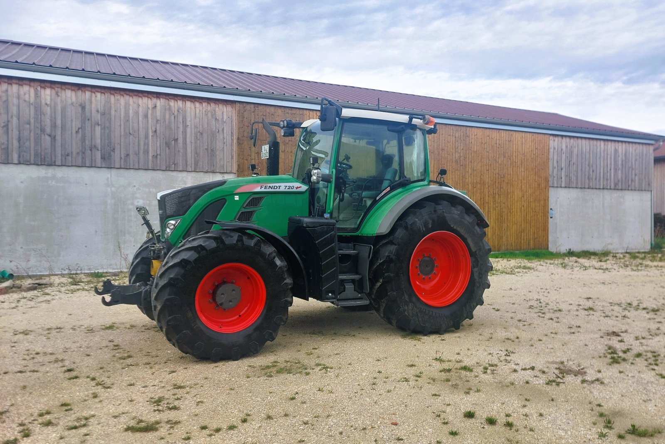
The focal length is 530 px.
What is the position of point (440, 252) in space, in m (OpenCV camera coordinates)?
(1.30, 0.36, 6.30)

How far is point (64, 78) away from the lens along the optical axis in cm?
1059

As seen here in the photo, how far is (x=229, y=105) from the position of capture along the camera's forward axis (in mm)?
12070

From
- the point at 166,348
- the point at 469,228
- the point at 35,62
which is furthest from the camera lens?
the point at 35,62

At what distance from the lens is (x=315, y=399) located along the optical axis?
3885 millimetres

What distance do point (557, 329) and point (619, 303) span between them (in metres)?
2.38

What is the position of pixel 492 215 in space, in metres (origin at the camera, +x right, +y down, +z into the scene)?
(4.66, -0.18, 15.31)

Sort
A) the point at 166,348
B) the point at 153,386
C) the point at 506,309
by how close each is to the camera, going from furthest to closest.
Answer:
the point at 506,309 > the point at 166,348 > the point at 153,386

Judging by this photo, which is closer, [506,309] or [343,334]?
[343,334]

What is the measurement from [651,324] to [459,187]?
876 centimetres

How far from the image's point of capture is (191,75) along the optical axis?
13.5 meters

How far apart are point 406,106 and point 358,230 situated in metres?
10.2

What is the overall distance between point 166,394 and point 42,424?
0.83 m

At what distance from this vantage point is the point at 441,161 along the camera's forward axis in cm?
1456

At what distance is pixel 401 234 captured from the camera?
18.7 ft

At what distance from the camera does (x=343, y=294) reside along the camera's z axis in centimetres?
555

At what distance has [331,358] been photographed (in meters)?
4.92

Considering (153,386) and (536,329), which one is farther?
(536,329)

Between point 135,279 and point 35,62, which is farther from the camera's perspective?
point 35,62

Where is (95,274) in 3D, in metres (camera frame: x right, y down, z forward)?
(-4.76, 1.06, 10.59)

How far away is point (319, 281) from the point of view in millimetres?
5293

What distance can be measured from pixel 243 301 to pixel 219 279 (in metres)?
0.32

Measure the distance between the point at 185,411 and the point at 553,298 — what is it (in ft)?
20.9
